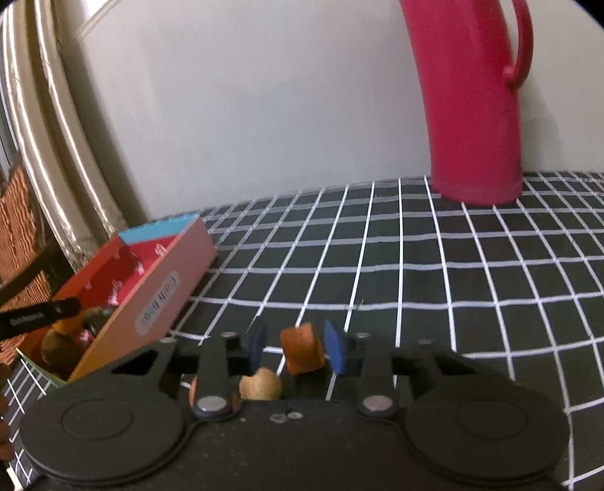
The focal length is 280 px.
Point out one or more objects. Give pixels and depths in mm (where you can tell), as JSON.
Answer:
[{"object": "checked tablecloth", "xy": [415, 264], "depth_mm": 228}, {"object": "brown fruit", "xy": [56, 351]}, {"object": "tan round fruit", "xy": [260, 385], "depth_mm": 150}, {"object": "tall red jug", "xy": [475, 113], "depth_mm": 219}]

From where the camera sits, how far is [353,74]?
337 mm

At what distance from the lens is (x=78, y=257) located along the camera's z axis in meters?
0.54

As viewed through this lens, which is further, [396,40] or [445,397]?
[396,40]

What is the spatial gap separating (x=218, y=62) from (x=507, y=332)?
0.52m

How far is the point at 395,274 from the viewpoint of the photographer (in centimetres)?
22.6

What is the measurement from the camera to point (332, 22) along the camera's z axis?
0.29 meters

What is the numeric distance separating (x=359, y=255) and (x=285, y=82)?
297mm

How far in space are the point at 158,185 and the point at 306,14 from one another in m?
0.46

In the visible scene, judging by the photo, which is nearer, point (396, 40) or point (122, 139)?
point (396, 40)

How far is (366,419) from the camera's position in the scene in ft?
0.17

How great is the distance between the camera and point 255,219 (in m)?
0.40

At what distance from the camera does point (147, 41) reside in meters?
0.36

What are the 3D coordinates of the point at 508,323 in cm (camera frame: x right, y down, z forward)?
(14.7, 4.7, 14.8)

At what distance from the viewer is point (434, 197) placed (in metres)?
0.31

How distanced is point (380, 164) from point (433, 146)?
0.377 ft

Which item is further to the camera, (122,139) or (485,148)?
(122,139)

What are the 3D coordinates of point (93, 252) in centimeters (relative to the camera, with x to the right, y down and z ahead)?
(-49.7, -0.9, 55.7)
